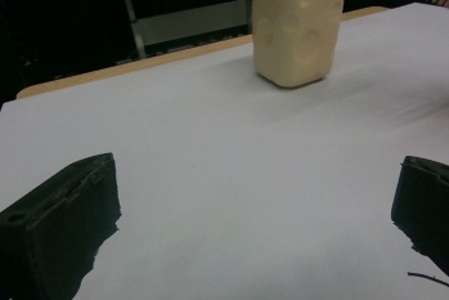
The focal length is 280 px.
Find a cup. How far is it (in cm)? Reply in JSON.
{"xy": [297, 39], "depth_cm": 30.0}
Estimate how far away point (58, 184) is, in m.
0.069
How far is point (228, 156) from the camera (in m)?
0.257
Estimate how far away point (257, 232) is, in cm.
19.3
